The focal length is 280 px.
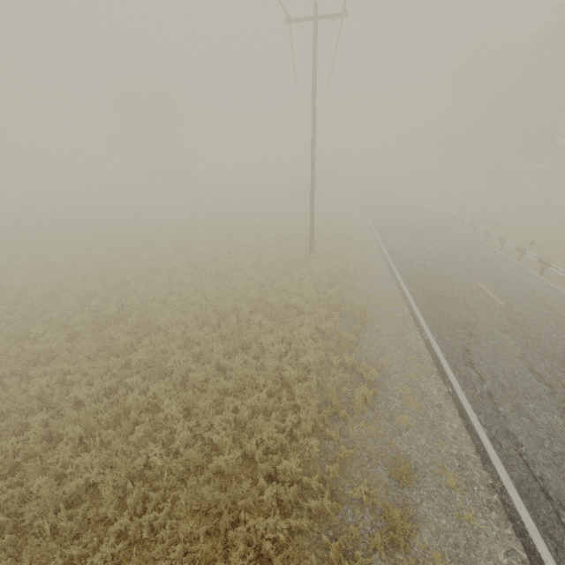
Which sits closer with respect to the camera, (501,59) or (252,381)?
(252,381)

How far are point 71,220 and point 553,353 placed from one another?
34.4 metres

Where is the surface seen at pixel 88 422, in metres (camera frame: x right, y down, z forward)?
(-4.95, 3.58, 7.22)

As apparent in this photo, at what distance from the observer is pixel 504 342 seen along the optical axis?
9766 mm

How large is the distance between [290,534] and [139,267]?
14702mm

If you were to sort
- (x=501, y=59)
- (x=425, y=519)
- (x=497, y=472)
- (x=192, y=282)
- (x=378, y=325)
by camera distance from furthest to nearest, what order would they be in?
(x=501, y=59)
(x=192, y=282)
(x=378, y=325)
(x=497, y=472)
(x=425, y=519)

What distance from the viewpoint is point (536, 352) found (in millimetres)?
9242

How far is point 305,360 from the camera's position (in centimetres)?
895

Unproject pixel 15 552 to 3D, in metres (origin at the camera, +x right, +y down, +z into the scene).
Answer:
(-4.81, 4.86, 5.09)

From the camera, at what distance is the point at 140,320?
1100cm

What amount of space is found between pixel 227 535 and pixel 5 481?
5.17m

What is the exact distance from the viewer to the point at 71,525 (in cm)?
533

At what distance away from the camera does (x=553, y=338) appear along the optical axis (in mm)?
9891

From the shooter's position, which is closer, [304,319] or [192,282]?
[304,319]

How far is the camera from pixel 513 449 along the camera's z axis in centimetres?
642

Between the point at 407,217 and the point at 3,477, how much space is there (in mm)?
28912

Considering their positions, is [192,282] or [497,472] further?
[192,282]

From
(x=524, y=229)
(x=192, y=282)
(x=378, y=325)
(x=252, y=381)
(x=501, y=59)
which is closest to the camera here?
(x=252, y=381)

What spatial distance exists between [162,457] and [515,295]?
15080 mm

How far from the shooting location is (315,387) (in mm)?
8477
